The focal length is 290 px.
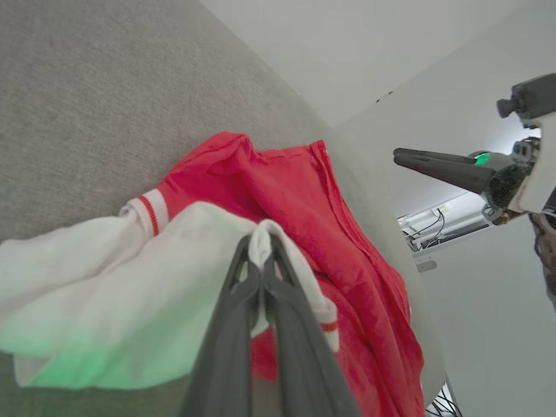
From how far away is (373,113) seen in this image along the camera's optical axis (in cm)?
79.3

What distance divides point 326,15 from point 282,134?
1.319 ft

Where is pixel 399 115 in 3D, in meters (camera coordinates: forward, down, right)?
(0.819, -0.266, 0.343)

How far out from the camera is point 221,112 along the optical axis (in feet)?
0.713

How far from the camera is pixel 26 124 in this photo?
4.38 inches

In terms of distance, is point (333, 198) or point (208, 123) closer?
point (208, 123)

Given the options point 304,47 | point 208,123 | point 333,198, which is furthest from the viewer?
point 304,47

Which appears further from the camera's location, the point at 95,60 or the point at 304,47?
the point at 304,47

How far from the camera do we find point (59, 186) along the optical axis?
0.114 meters

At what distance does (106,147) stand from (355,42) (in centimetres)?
61.6

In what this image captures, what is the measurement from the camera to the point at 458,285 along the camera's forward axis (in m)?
1.265

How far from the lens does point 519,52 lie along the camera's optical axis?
0.686m

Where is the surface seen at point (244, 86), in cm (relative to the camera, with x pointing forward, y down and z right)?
(26.5, -11.6, -3.2)

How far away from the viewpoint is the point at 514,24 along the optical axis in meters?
0.618

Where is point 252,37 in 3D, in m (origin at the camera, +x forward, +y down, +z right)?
(0.546, -0.339, -0.050)

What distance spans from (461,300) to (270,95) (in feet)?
4.361

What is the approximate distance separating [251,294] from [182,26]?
24.9 cm

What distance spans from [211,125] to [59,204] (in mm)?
116

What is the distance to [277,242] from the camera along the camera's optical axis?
91mm

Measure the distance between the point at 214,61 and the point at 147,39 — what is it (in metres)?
0.065

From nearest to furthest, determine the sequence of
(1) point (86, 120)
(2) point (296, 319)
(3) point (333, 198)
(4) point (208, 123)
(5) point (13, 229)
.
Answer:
(2) point (296, 319), (5) point (13, 229), (1) point (86, 120), (4) point (208, 123), (3) point (333, 198)

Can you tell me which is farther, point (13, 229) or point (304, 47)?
point (304, 47)

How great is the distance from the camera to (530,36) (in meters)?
0.647
